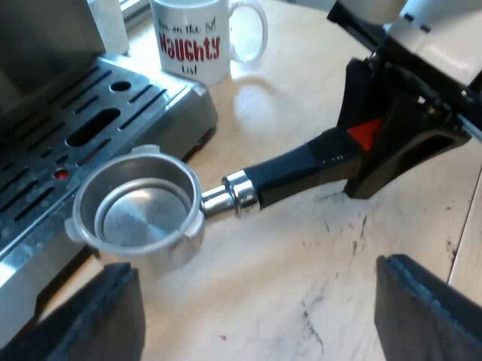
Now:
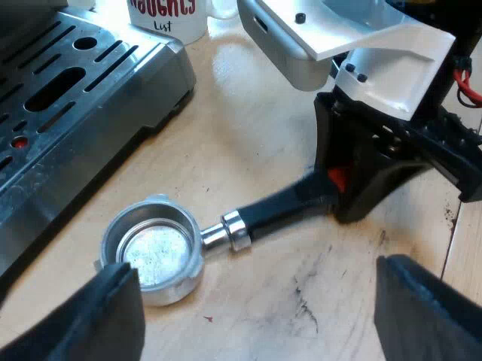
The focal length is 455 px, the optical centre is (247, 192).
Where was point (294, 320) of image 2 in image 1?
[302, 341]
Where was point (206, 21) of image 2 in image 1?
[229, 65]
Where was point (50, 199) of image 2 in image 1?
hidden
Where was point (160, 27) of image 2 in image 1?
[187, 71]
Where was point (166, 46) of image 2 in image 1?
[192, 89]
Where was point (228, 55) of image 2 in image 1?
[249, 95]
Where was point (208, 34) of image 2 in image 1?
[230, 76]
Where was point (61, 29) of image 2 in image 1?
[99, 74]
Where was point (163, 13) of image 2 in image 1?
[190, 59]
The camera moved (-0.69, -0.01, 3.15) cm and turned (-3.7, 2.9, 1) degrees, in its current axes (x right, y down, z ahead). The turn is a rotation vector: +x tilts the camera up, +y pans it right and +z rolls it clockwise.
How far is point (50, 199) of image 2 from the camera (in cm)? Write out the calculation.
Match in image 1: hidden, so can't triangulate
Estimated depth ≈ 29.2 cm
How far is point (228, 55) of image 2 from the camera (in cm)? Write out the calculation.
Match in image 1: (249, 95)
Lens distortion: small
With the camera's turn undone = (249, 95) rotated by (3.7, -2.9, -1) degrees = (224, 64)
Parallax in y = 64 − 55 = 9 px, too small to triangulate
Estimated depth ≈ 46.7 cm
